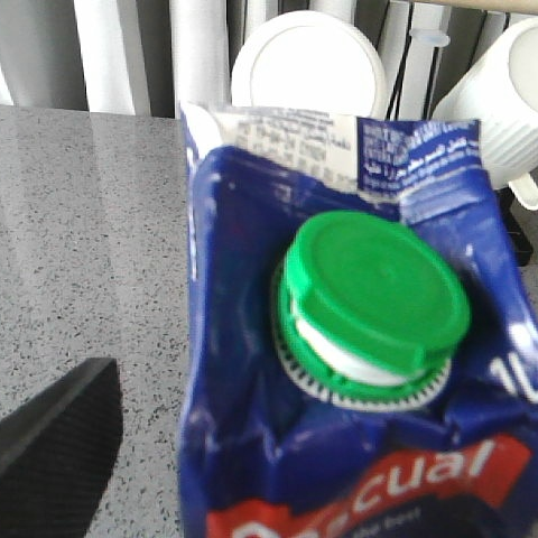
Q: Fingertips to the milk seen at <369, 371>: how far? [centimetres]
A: 3.8 cm
